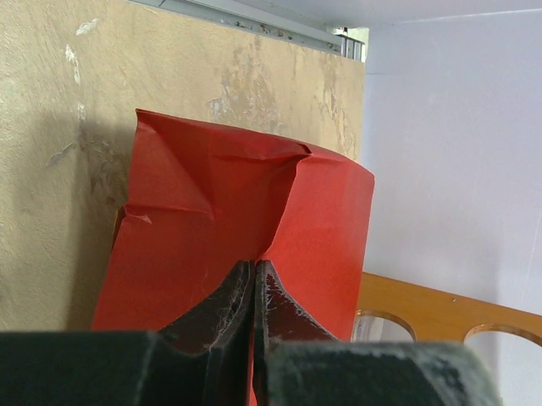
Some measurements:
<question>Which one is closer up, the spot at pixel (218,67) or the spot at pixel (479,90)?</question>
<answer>That's the spot at pixel (218,67).</answer>
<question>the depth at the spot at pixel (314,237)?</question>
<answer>The spot at pixel (314,237) sits about 17.5 centimetres away.</answer>
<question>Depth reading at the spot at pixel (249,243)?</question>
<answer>I'd estimate 15.7 centimetres.</answer>
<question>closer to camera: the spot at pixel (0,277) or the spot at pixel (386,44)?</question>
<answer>The spot at pixel (0,277) is in front.</answer>
